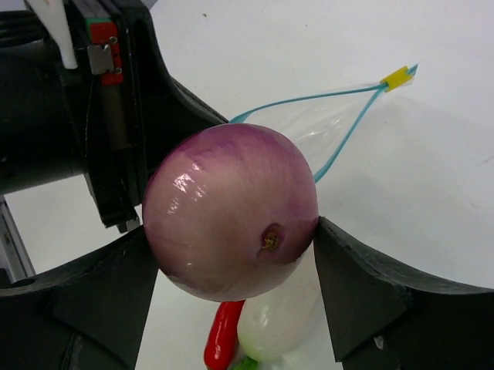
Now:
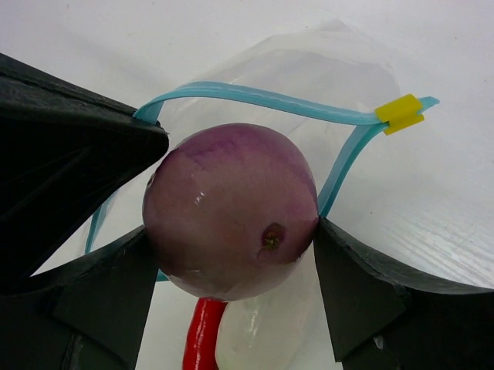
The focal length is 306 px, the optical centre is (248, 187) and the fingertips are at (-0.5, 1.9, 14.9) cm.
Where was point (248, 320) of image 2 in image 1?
[260, 314]
